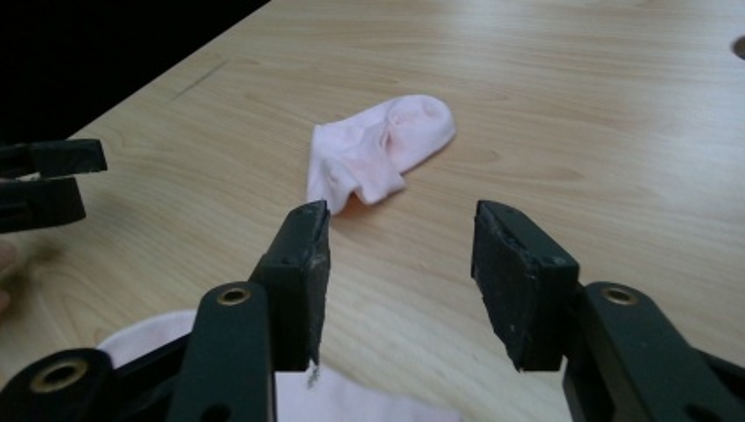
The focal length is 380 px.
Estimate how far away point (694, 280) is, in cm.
17.2
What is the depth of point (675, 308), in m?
0.166
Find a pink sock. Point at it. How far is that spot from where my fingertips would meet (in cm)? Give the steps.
Where the fingertips would meet: at (401, 240), depth ~ 11.2 cm
Pink sock: at (368, 146), depth ~ 26.2 cm
Forward = object depth - fingertip depth = 26.2 - 11.2 = 15.0 cm
Right of the fingertips ~ -1.1 cm
Down from the fingertips ~ -5.3 cm
Distance = sqrt(forward**2 + right**2 + down**2) = sqrt(15.0**2 + (-1.1)**2 + (-5.3)**2) = 15.9 cm
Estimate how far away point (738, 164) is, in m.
0.203
